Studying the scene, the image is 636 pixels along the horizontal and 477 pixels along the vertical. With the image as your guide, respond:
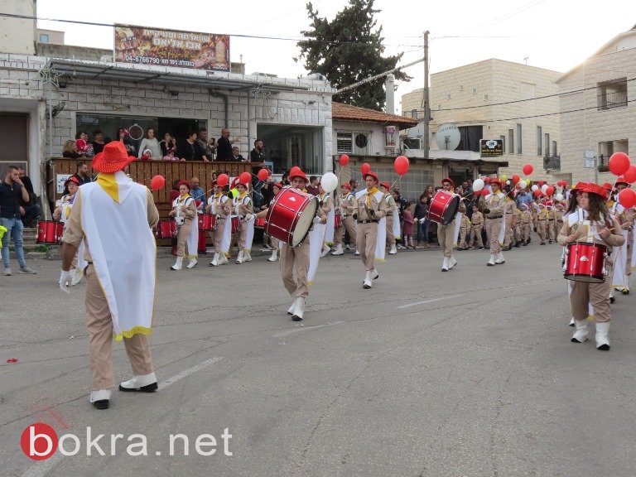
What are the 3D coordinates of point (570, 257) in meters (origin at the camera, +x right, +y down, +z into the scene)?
(2.72, 0.21, 7.87)

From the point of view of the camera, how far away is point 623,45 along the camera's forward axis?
38812mm

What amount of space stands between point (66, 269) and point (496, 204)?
1353cm

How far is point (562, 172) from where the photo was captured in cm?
4216

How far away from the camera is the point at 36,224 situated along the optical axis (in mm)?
19188

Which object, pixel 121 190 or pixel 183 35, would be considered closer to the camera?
pixel 121 190

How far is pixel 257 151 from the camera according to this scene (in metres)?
21.7

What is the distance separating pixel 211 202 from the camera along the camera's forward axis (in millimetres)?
17750

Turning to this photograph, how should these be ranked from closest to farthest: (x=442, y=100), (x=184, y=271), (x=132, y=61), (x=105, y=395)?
(x=105, y=395) → (x=184, y=271) → (x=132, y=61) → (x=442, y=100)

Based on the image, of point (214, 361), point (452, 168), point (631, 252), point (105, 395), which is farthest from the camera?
point (452, 168)

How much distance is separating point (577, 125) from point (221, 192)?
2921 centimetres

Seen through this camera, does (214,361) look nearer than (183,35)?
Yes

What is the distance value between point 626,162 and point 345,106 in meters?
24.6

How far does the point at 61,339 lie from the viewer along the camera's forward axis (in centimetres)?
857

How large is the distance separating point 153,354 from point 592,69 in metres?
37.6

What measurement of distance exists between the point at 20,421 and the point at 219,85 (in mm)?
17360

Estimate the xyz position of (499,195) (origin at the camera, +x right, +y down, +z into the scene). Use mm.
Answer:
(4451, -1065, 17938)

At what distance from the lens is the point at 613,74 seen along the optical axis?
127ft

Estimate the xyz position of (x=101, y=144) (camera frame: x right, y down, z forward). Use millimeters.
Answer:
(-5672, -2462, 19188)

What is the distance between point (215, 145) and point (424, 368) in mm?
15824

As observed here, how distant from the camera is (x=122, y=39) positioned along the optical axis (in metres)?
20.1

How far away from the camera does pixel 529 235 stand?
27594 millimetres
